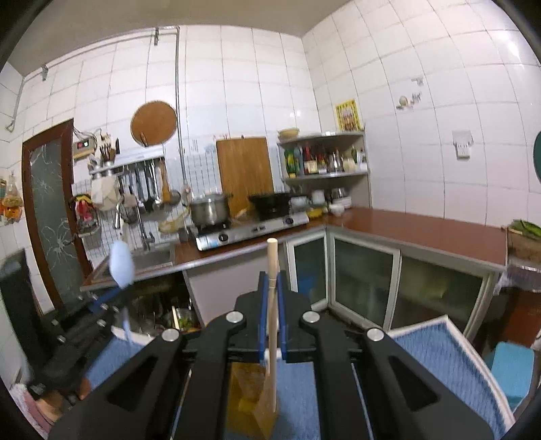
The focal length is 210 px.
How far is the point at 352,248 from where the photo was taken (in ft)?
3.84

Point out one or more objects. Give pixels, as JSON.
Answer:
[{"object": "wooden spatula", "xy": [272, 305]}]

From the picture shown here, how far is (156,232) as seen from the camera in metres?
1.34

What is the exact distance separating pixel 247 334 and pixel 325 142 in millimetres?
1815

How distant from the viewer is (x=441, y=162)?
966 mm

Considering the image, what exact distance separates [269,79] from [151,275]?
5.989ft

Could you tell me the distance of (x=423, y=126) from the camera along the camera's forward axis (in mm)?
1002

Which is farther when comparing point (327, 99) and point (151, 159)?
point (327, 99)

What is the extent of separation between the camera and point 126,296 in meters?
0.17

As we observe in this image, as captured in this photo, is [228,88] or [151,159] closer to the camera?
[151,159]

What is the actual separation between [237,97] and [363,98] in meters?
1.05

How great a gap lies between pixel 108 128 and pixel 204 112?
77.9cm

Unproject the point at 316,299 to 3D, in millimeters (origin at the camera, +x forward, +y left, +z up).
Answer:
(1417, -328, -555)

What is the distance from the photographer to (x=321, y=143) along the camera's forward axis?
5.393ft

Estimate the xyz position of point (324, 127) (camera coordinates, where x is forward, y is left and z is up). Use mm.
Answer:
(1865, -531, 939)

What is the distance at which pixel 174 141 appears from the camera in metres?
1.33

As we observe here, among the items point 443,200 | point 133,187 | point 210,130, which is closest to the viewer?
point 443,200

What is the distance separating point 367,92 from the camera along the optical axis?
1.30 metres
